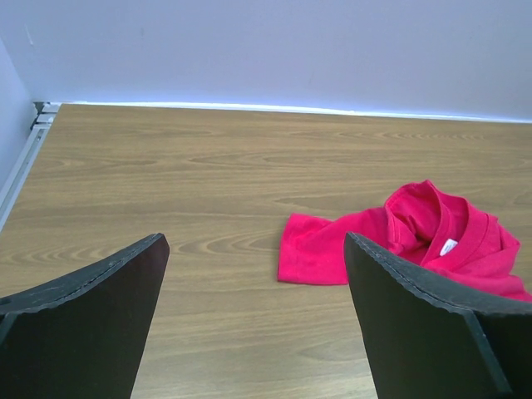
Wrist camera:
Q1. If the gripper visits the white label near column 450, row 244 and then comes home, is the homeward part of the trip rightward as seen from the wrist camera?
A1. No

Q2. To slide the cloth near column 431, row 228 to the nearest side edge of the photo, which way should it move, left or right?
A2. Right

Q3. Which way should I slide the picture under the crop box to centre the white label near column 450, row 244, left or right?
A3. Left

